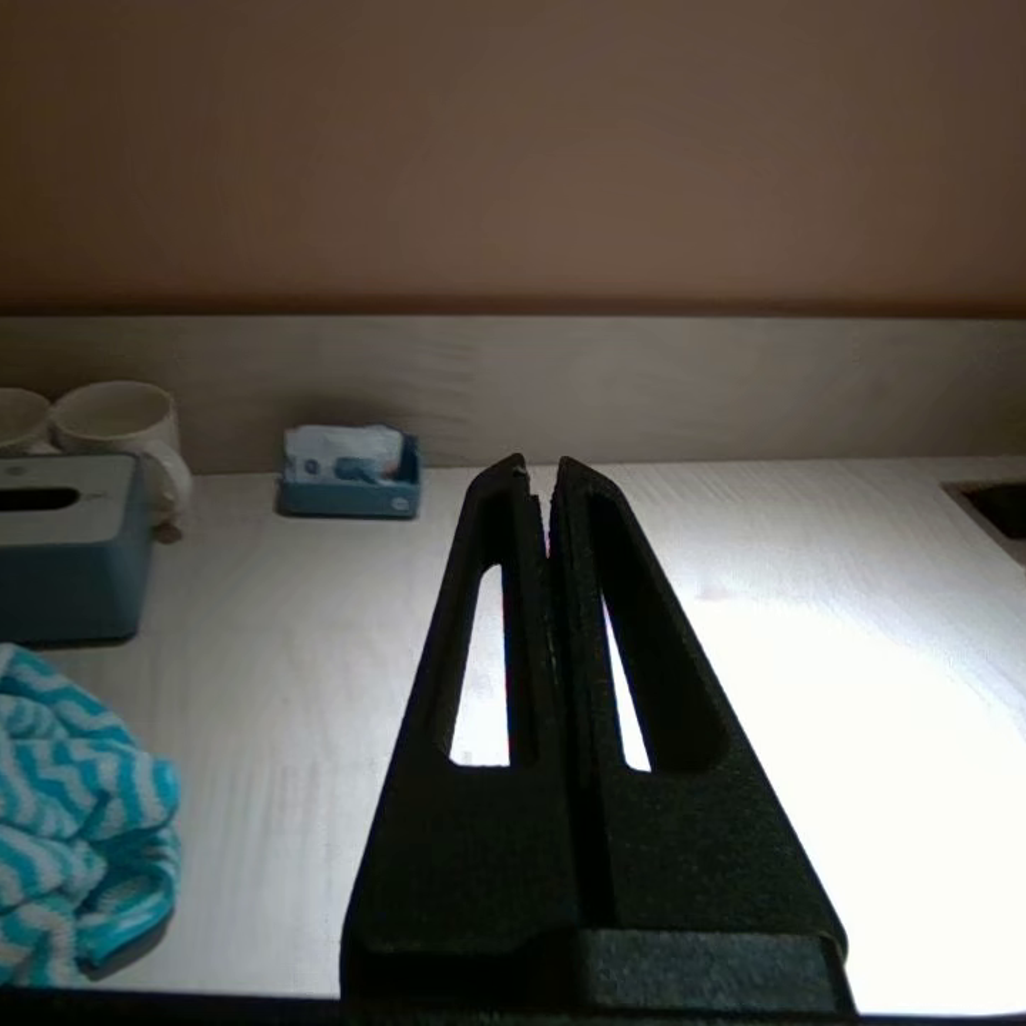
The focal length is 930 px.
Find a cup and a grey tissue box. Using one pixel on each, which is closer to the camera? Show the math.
Cup: pixel (116, 415), depth ≈ 70.1 cm
Grey tissue box: pixel (2, 553), depth ≈ 56.5 cm
Compare the depths: 56.5 < 70.1
Answer: grey tissue box
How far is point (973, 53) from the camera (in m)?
0.708
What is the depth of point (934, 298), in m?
0.844
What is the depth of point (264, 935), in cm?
47.4
